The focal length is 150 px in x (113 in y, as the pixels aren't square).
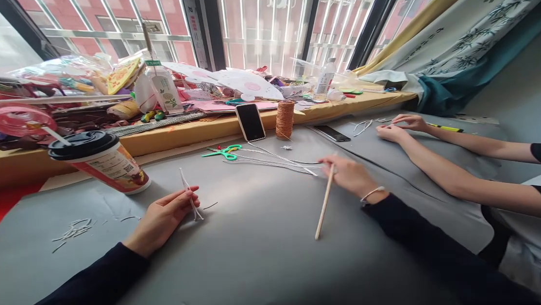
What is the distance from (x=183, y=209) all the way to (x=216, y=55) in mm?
1143

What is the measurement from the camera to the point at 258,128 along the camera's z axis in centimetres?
58.8

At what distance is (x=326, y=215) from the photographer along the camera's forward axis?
259 millimetres

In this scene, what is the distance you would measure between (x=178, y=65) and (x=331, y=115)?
819 mm

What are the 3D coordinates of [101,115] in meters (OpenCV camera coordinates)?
(-0.677, -0.198, 0.550)

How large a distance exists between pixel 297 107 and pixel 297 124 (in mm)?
102

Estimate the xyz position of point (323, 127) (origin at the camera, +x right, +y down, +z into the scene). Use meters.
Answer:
(0.261, -0.167, 0.793)

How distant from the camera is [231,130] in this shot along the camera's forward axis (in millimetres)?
568

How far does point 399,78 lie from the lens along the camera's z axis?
1278 millimetres

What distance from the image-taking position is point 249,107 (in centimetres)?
54.6

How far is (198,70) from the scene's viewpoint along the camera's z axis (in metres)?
0.72

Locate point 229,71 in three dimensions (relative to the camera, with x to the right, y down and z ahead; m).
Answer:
(-0.218, -0.571, 0.782)

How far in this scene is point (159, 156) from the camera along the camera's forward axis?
0.53m

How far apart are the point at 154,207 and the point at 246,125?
1.364ft

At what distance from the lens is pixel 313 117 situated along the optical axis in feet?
2.37

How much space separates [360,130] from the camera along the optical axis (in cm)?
79.4
